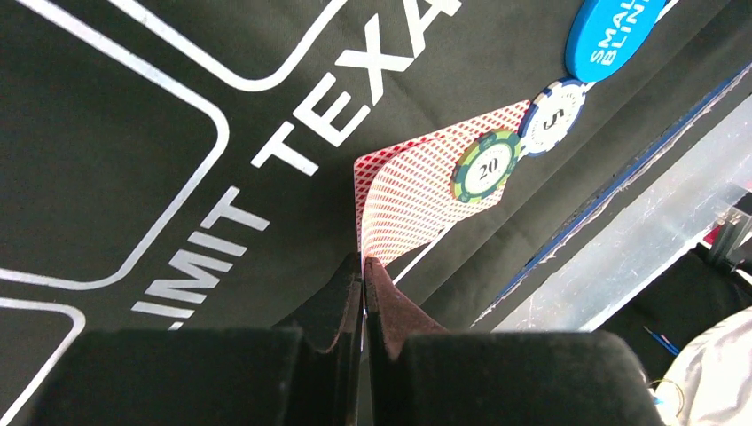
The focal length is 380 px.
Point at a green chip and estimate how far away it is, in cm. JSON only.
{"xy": [487, 163], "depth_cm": 17.7}
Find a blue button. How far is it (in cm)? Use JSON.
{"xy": [614, 22], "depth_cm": 15.5}
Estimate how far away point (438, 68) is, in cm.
13.1
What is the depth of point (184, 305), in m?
0.143
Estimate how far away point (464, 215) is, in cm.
20.0
